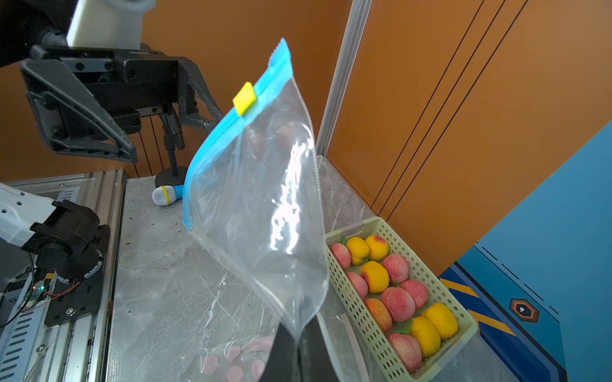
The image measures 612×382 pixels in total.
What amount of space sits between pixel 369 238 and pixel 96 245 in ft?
2.145

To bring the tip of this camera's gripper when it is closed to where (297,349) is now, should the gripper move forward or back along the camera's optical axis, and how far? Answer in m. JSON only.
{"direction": "back", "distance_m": 0.029}

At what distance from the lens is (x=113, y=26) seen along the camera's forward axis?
0.175 metres

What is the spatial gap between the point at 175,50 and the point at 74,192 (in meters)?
0.444

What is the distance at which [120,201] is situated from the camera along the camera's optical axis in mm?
585

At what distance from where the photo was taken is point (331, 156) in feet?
3.130

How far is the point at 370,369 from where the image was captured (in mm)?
416

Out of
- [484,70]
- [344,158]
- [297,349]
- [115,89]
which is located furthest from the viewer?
[344,158]

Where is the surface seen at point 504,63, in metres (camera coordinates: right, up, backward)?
(0.401, 0.225, -0.419)

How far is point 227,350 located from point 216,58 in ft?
2.148

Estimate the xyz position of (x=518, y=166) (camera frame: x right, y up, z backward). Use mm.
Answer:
(433, 37, -424)

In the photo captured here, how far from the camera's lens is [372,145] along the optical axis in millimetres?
741

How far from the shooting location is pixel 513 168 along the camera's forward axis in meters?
0.431

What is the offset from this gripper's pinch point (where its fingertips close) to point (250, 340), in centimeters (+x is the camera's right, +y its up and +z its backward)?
(-9.4, -22.5, -31.6)

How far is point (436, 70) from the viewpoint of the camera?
1.726 feet

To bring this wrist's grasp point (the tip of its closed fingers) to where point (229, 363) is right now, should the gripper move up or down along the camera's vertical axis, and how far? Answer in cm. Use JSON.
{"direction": "down", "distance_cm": 24.2}

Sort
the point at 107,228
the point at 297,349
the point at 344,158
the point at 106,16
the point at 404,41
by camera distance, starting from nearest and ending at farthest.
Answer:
the point at 297,349
the point at 106,16
the point at 107,228
the point at 404,41
the point at 344,158

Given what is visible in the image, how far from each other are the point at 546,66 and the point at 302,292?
565mm

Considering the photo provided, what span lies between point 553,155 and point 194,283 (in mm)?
728

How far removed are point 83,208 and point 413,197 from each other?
30.65 inches

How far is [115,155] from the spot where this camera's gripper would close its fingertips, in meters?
0.168

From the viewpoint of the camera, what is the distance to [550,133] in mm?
381

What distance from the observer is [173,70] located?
0.734ft

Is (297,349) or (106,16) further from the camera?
(106,16)

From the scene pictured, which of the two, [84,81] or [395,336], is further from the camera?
[395,336]

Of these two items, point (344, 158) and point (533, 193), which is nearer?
point (533, 193)

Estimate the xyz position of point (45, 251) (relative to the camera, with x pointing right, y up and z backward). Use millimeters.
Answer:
(-402, -95, -339)
